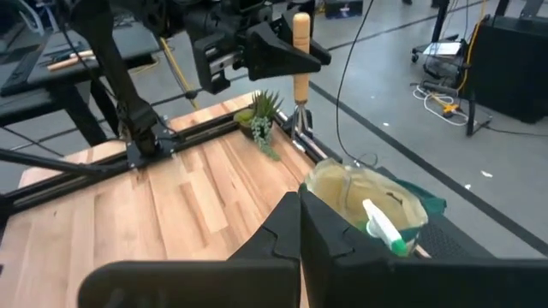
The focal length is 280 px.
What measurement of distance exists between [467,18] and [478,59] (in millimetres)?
1855

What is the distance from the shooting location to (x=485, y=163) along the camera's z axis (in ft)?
5.695

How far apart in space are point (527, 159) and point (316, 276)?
229.6 centimetres

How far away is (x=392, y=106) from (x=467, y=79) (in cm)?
56.0

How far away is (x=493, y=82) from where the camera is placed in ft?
6.526

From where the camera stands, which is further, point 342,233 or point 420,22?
point 420,22

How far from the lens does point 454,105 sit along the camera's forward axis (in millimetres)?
2153

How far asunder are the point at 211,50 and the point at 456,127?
226.2 centimetres

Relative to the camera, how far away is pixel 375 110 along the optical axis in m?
2.305

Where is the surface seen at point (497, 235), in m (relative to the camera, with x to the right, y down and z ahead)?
(1.145, 0.403, 1.384)

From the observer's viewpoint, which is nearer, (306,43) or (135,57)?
(306,43)

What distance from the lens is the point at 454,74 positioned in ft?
8.074

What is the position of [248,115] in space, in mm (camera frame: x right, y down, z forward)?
(-62, -111, 756)

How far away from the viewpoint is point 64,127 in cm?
267.1

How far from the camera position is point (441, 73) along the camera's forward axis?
2.539 metres

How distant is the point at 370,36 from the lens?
3.519 m

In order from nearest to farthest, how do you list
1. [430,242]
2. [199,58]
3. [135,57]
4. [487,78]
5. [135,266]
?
[135,266]
[199,58]
[430,242]
[135,57]
[487,78]
